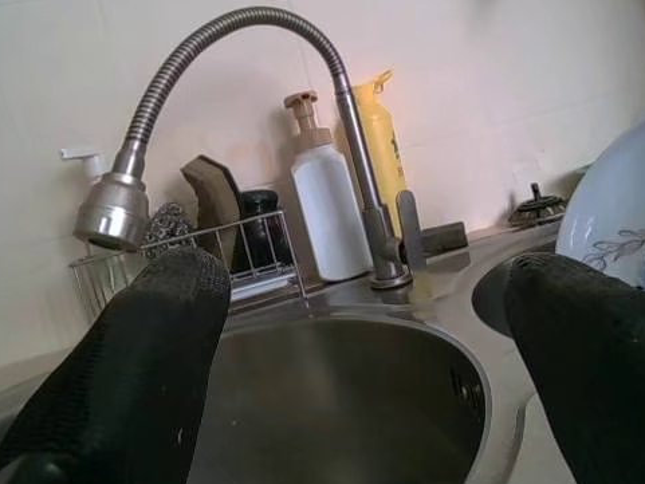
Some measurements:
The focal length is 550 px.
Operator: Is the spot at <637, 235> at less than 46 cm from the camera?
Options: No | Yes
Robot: Yes
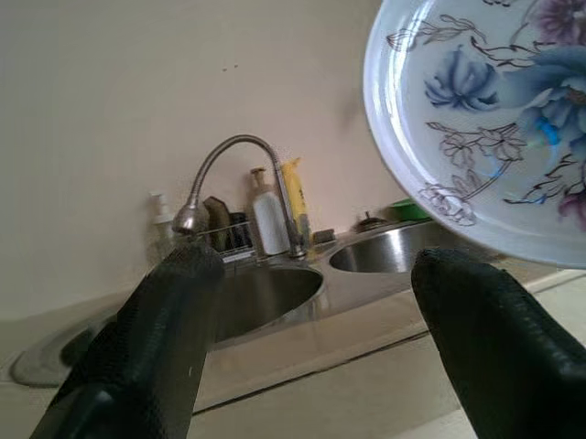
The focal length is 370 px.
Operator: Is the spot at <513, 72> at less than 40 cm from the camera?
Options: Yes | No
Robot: Yes
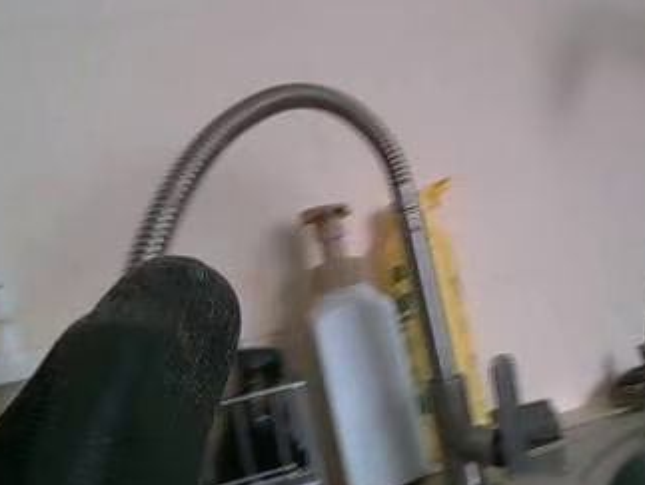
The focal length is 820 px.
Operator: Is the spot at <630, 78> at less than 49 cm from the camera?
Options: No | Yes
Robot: No
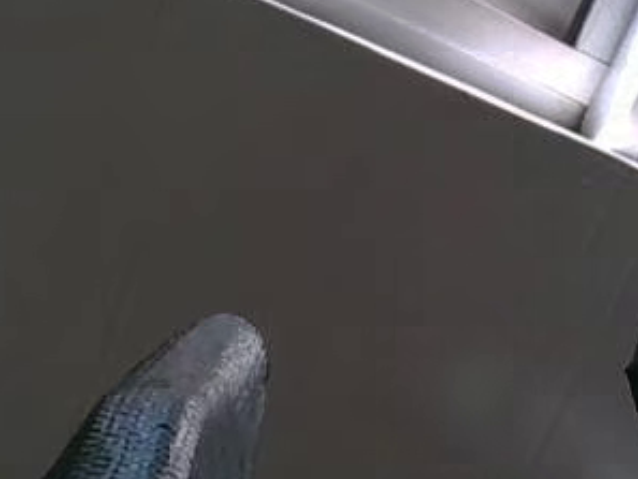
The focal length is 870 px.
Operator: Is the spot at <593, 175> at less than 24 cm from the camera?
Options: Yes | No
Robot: No
